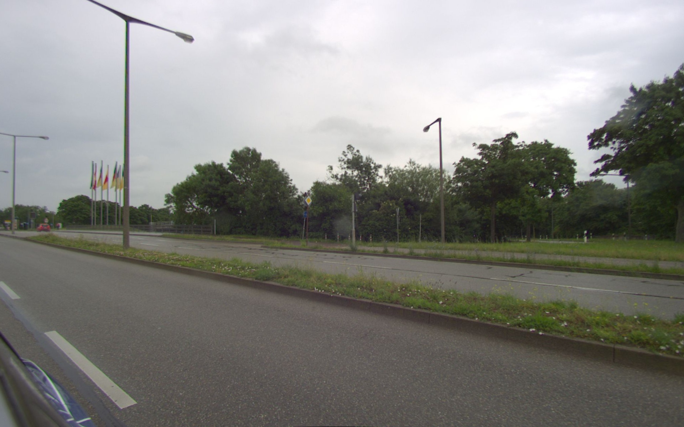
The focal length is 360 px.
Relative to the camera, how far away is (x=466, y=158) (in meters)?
33.3

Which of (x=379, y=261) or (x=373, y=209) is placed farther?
(x=373, y=209)

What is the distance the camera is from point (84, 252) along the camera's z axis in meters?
15.9

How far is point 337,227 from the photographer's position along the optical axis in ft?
116

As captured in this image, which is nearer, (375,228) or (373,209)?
(375,228)

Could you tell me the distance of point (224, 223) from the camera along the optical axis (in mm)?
40356

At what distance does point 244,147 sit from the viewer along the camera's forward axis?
41182 millimetres

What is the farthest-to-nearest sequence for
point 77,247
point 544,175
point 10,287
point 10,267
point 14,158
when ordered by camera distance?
point 544,175 → point 14,158 → point 77,247 → point 10,267 → point 10,287

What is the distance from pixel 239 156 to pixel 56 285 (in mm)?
32550

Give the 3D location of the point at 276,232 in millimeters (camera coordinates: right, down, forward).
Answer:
(-6336, 2044, 37348)

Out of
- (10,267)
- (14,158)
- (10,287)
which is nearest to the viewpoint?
(10,287)

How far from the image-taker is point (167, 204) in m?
44.8

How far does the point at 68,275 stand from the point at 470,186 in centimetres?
2833

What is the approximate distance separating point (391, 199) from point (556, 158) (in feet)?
84.5

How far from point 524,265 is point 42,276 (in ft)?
48.0

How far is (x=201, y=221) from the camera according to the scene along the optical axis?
144 ft

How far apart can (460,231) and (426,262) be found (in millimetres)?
29159

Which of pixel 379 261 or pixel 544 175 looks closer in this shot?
pixel 379 261

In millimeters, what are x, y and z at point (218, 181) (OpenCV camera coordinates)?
(-12771, -3227, 38485)

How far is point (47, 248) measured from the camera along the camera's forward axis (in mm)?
20293

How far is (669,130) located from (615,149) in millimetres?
5061

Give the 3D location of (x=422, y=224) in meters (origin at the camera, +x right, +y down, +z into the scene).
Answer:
(8.73, 1.23, 36.08)

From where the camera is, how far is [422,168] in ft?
133
